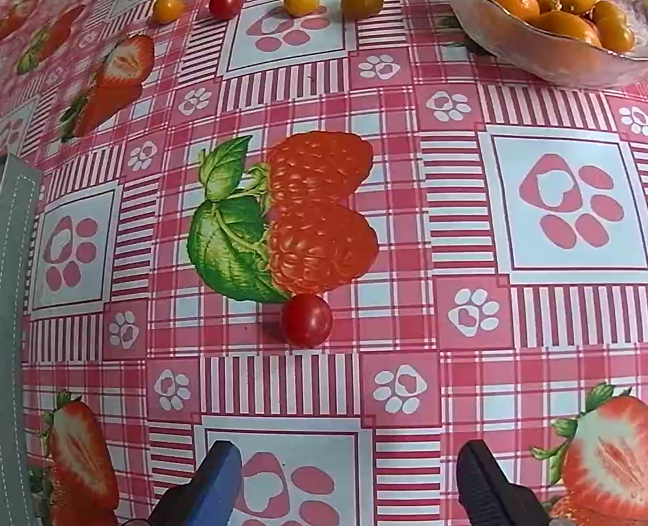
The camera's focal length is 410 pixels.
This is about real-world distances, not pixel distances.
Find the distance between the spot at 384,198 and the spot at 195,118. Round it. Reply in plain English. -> From the spot at 384,198 to the spot at 195,118 it is 11 cm.
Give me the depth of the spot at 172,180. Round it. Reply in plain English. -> In this image, the depth of the spot at 172,180 is roughly 19 cm.
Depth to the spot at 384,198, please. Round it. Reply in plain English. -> The camera is separated from the spot at 384,198 by 17 cm.
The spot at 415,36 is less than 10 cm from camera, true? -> no
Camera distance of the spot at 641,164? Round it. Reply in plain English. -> The spot at 641,164 sits 15 cm from the camera.
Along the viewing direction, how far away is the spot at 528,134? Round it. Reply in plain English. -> The spot at 528,134 has a depth from the camera of 16 cm.
